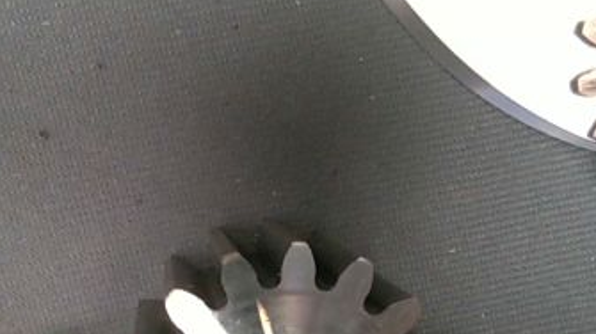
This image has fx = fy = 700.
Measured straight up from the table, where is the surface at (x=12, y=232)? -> It's 0 millimeters up.
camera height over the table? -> The camera is at 106 millimeters.
